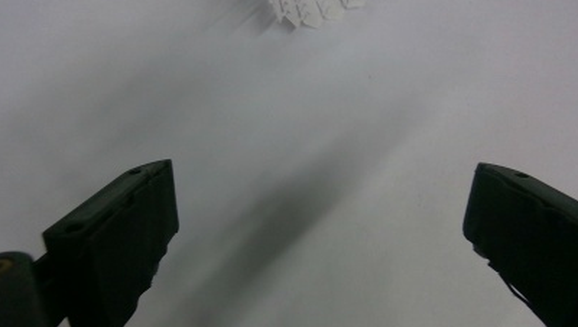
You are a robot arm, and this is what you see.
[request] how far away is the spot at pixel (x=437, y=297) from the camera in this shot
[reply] The spot at pixel (x=437, y=297) sits about 6.2 in away.
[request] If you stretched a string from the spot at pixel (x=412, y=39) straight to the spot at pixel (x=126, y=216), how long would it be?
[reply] Straight line: 5.9 in.
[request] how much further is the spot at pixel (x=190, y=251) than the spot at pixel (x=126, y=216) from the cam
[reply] Roughly 2.8 in.
